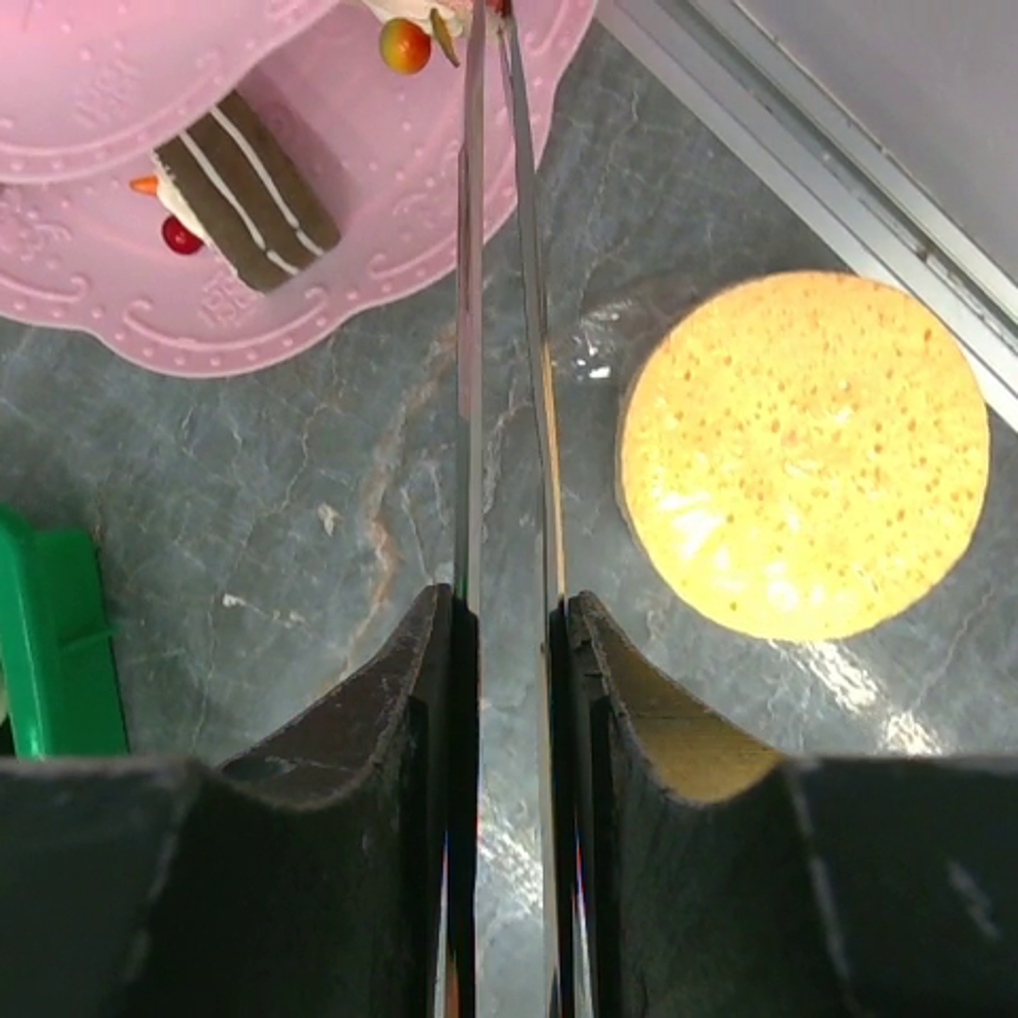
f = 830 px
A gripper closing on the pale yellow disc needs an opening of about 105 millimeters.
